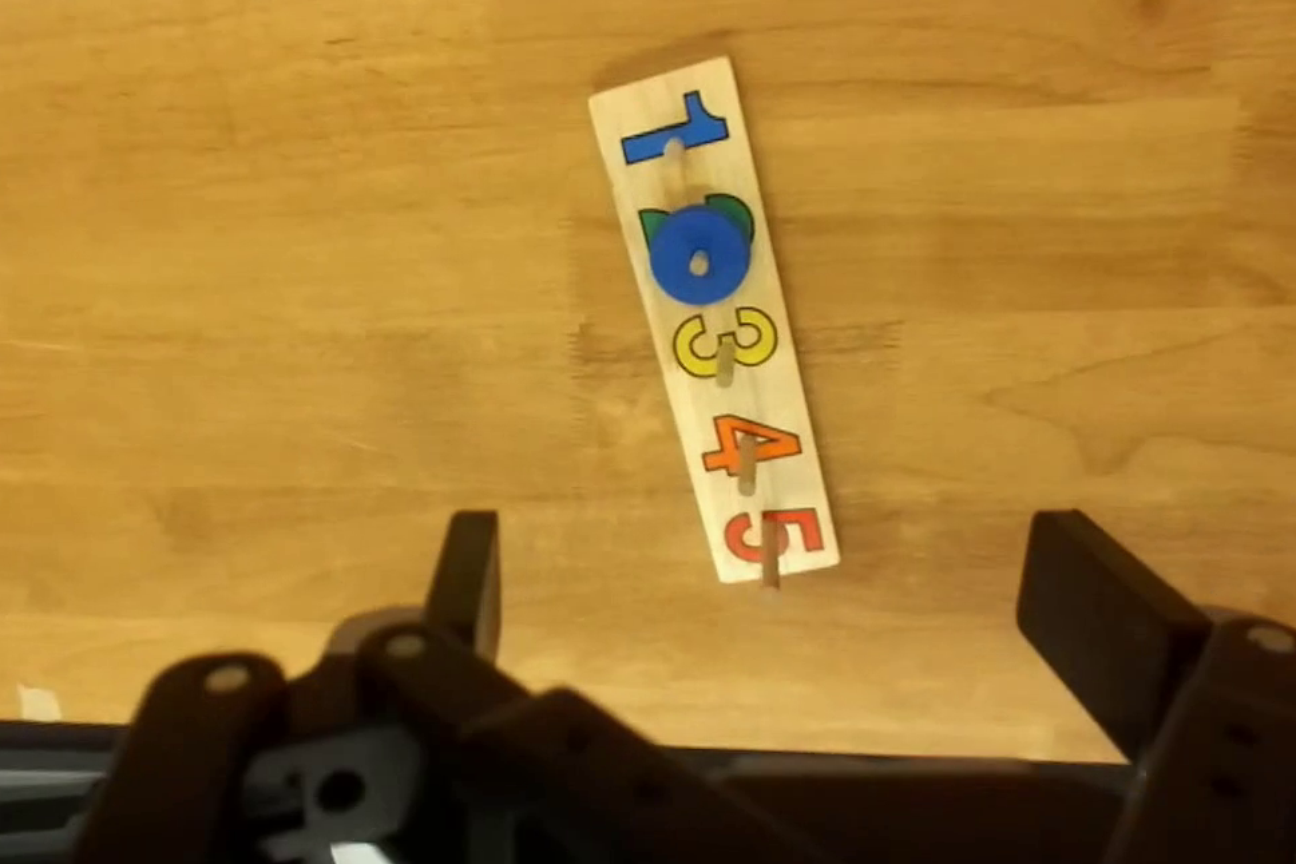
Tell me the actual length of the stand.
I'd say 197 millimeters.
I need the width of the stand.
I'd estimate 54 millimeters.
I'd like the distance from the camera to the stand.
It's roughly 406 millimeters from the lens.
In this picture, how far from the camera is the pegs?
It's roughly 416 millimeters from the lens.
